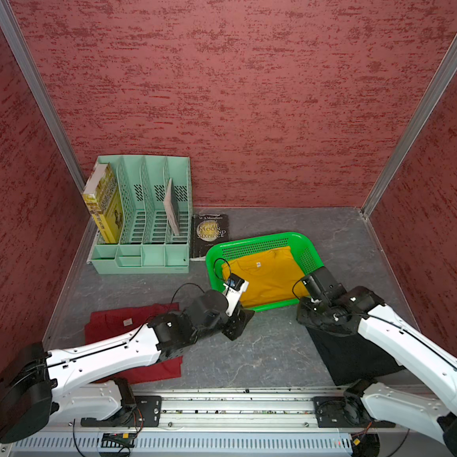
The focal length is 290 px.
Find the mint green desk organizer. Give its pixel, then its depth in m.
(154, 192), 1.153 m
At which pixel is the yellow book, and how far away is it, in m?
(102, 199), 0.946 m
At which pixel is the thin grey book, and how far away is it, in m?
(170, 201), 0.997 m
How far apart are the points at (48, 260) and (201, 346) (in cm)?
57.4
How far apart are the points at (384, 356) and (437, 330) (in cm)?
52.5
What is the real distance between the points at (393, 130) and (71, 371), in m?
1.144
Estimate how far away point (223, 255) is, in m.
1.013
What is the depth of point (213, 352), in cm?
85.4
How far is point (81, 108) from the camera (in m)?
0.933
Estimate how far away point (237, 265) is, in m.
1.015
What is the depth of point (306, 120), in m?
0.958
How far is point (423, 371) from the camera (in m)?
0.459
